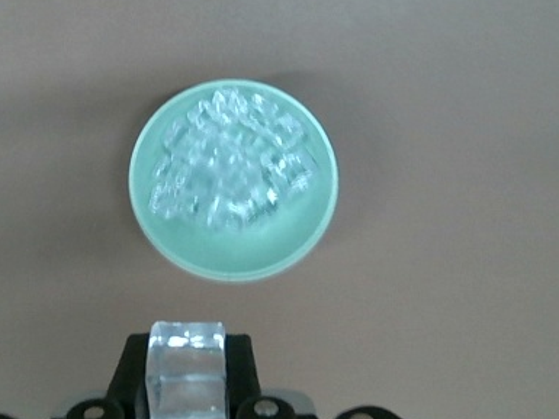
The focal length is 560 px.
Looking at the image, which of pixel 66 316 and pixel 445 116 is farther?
pixel 66 316

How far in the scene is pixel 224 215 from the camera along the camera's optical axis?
1.305 feet

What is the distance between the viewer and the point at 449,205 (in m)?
0.430

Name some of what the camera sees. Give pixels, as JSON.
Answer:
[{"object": "single clear ice cube", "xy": [188, 386]}]

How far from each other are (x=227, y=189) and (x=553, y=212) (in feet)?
0.800

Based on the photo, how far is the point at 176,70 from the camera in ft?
1.270

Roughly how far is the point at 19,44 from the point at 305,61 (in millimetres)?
204

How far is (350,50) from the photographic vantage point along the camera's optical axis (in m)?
0.390

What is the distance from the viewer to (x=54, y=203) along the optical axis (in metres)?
0.414

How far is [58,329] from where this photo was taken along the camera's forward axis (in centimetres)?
44.9

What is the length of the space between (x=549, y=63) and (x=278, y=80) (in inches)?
7.44

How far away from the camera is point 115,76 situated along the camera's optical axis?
386 mm

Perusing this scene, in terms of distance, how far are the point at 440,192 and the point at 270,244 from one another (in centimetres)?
13.4

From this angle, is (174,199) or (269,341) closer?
(174,199)

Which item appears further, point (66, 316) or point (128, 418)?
point (66, 316)

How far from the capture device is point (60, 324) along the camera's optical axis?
44.7 cm

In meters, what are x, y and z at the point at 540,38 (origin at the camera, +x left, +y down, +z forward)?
(-0.180, -0.119, 0.394)

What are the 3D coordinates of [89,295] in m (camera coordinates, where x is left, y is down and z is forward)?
(0.151, 0.068, 0.440)
